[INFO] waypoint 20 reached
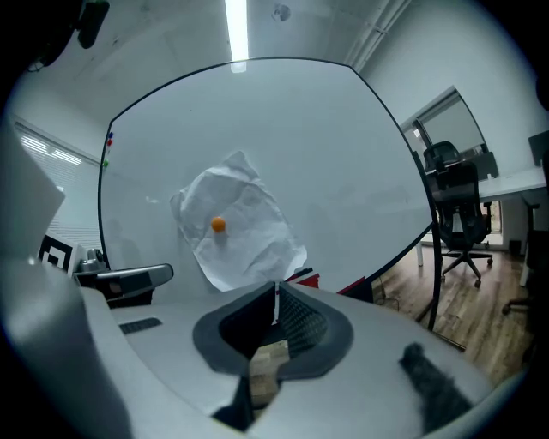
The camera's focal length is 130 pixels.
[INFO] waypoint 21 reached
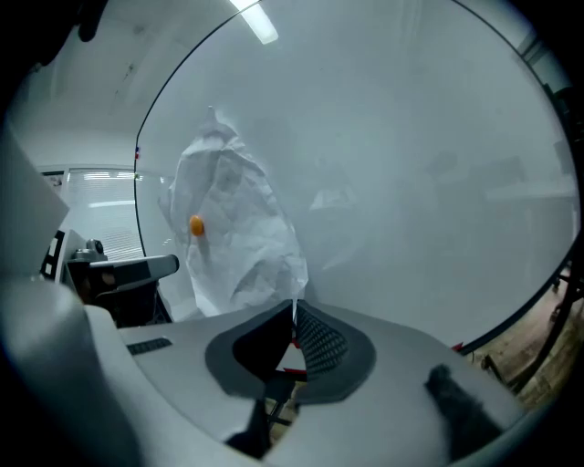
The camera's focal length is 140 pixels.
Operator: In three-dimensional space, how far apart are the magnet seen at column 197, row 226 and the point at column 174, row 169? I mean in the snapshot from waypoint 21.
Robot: Approx. 13.9 centimetres.
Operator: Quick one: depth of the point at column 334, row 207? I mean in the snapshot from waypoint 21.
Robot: Approx. 10.9 centimetres.
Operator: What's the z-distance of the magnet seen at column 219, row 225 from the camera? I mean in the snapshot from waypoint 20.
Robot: Approx. 25.1 centimetres.
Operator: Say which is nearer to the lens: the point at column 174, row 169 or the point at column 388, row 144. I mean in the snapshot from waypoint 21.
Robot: The point at column 388, row 144.
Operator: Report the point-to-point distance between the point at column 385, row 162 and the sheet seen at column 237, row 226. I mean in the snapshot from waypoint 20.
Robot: Approx. 47.9 centimetres.
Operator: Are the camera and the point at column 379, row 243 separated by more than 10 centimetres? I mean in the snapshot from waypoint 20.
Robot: Yes.
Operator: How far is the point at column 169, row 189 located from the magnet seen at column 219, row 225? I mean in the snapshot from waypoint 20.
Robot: Approx. 16.0 centimetres.
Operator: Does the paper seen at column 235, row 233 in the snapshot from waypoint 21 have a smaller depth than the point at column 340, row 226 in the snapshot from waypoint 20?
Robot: Yes.
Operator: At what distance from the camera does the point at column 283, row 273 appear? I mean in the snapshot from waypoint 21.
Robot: Approx. 12.8 centimetres.
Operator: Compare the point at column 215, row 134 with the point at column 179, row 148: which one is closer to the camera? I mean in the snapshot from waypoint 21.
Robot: The point at column 215, row 134.
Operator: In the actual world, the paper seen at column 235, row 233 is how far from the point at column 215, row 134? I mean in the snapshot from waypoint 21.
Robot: Approx. 13.4 centimetres.
